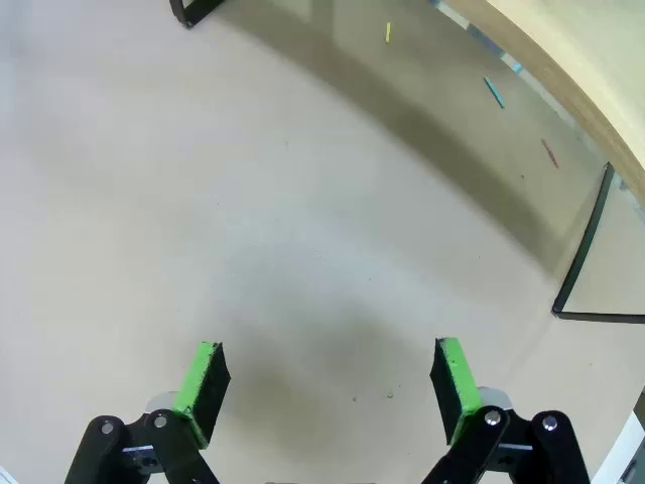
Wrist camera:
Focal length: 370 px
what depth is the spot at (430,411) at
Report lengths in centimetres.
25.0 centimetres
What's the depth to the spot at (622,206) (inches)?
11.5 inches
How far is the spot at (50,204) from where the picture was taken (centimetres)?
22.7 centimetres
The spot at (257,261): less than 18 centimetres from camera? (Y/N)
N
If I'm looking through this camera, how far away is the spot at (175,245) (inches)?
9.4 inches
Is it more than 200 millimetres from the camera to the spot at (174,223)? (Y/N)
Y
